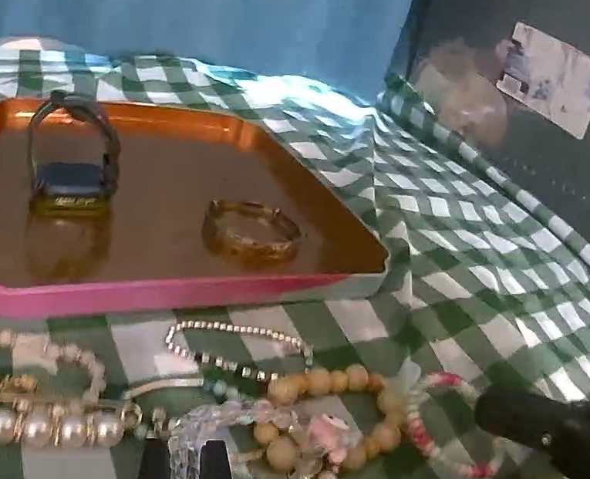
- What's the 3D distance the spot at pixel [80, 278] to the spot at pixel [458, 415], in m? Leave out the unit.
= 0.208
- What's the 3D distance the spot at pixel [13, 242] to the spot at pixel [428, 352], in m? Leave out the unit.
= 0.238
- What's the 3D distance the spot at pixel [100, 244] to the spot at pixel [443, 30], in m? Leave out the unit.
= 0.686
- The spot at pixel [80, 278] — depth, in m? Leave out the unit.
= 0.213
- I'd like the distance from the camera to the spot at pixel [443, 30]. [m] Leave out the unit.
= 0.707
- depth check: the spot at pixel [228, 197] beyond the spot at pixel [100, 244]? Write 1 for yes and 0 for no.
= 1
